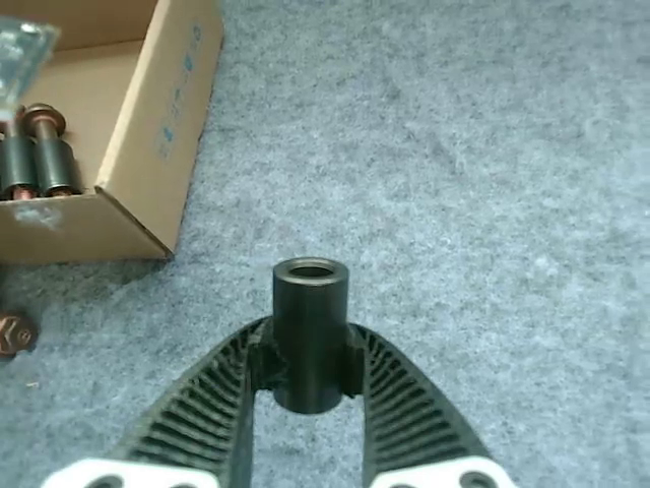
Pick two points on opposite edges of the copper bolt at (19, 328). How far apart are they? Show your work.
Actual size ≈ 1.5 cm
Edge pixels: (19, 315), (19, 351)
Apparent size = 351 - 315 = 36 px
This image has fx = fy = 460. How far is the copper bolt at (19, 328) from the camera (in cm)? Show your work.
Distance = focal length * actual size / apparent size = 460 * 1.5 / 36 = 19.2 cm
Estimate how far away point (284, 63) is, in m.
0.251
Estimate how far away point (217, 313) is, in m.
0.190
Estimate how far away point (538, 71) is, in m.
0.217
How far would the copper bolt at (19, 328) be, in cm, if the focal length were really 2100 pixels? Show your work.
Distance = focal length * actual size / apparent size = 2100 * 1.5 / 36 = 87.5 cm
